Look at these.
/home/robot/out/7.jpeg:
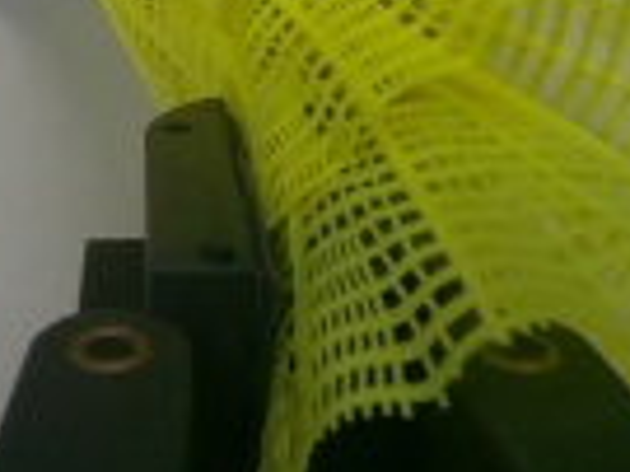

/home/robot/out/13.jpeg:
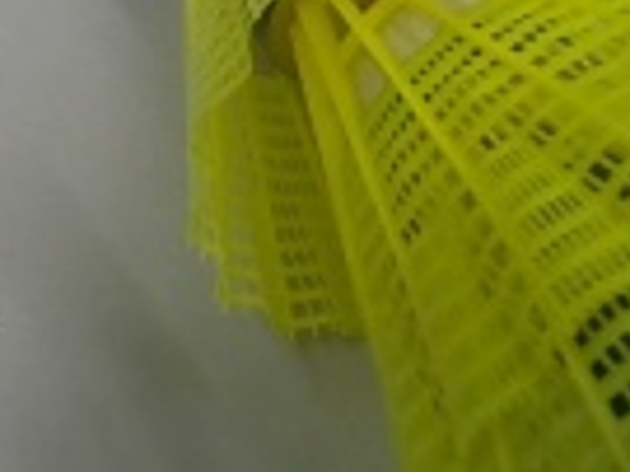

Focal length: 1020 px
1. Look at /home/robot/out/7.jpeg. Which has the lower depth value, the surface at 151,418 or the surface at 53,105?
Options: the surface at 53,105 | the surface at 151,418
the surface at 151,418
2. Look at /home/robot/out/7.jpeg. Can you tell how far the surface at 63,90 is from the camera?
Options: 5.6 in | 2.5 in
5.6 in
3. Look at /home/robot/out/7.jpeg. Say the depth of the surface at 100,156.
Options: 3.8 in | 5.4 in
5.4 in
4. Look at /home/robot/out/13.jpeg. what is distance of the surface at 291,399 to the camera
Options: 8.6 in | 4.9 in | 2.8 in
4.9 in
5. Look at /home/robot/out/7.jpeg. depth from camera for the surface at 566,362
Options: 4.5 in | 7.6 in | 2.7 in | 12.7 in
2.7 in
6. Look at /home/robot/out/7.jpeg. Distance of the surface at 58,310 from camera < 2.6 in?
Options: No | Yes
No
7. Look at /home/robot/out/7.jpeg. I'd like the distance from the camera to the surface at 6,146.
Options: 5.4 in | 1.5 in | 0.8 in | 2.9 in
5.4 in
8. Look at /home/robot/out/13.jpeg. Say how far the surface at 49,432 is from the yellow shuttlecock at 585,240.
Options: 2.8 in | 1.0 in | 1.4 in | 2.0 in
2.8 in
